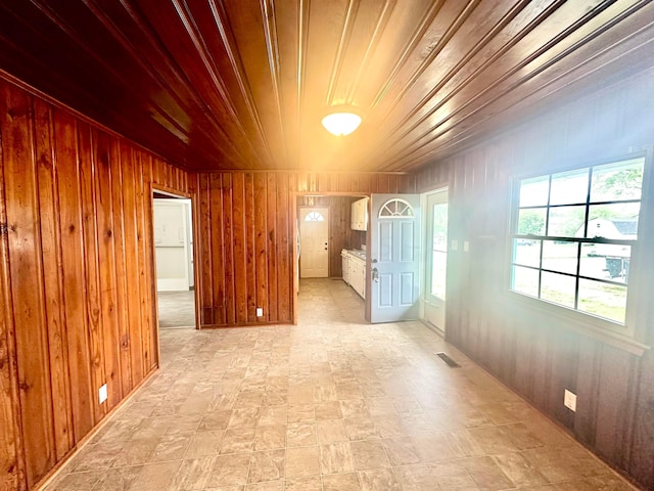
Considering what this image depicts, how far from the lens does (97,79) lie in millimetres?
1648

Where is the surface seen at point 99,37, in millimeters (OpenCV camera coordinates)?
(-999, -913, 1280)

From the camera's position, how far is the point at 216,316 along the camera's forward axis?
4.45m

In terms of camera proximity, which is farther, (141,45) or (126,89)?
(126,89)

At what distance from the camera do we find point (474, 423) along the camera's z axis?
2.27m

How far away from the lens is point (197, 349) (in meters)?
3.71

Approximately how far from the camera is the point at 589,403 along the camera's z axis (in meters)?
2.01

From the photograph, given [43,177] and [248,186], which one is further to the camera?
[248,186]

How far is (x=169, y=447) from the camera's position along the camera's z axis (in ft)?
6.75

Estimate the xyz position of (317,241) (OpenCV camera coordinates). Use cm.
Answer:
(-28, -10, 848)

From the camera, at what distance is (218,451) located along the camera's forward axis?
6.61 ft

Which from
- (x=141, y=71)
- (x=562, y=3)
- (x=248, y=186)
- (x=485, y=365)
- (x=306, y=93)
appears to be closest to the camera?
(x=562, y=3)

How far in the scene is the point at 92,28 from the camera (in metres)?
1.22

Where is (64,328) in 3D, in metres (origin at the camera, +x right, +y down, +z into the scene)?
(-1.75, 0.56, 1.95)

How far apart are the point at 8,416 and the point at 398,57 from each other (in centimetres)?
280

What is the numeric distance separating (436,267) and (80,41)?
14.3 feet

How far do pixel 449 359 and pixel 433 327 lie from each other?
98 cm

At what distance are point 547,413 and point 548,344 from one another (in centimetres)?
56

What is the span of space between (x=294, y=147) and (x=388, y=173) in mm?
1952

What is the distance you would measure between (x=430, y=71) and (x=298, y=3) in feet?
2.82

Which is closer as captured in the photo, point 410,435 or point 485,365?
point 410,435

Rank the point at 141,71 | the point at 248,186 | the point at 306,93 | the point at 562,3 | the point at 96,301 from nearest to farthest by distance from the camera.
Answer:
the point at 562,3 < the point at 141,71 < the point at 306,93 < the point at 96,301 < the point at 248,186

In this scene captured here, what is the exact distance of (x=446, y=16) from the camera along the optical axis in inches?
48.7
